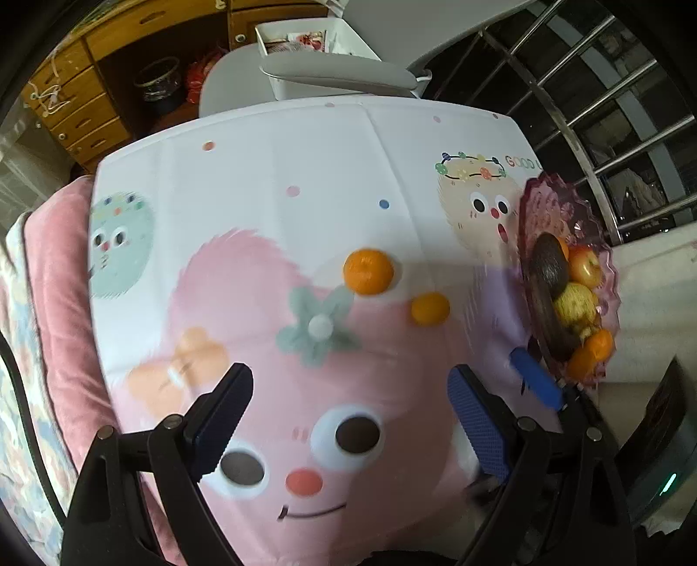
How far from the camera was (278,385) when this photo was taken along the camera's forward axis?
0.695 ft

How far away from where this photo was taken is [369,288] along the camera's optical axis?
213 millimetres

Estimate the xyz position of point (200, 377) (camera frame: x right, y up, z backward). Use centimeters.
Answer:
(-12.6, -7.0, -19.8)

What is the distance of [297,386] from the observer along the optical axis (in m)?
0.215

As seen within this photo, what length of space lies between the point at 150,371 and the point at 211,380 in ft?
0.208

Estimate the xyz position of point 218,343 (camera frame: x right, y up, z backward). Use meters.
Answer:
(-0.108, -0.040, -0.206)

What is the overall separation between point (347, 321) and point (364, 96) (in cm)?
28.5

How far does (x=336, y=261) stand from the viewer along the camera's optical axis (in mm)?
238

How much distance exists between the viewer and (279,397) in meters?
0.210

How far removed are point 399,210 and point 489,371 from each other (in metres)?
0.199

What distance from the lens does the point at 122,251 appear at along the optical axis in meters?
0.193

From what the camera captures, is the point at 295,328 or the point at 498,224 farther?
the point at 498,224

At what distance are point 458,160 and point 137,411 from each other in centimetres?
45.8

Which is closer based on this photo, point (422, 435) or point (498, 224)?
point (422, 435)

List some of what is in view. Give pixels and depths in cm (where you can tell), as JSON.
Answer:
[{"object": "pink glass bowl", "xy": [537, 205]}, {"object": "grey chair", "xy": [340, 76], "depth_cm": 26.2}, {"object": "smaller orange", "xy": [430, 308], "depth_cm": 22.3}, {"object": "pink cushion", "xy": [57, 279]}]

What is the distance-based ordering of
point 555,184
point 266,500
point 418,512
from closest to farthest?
point 266,500 → point 418,512 → point 555,184

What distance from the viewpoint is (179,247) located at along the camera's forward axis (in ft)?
0.685

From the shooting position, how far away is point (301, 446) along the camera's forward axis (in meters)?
0.207
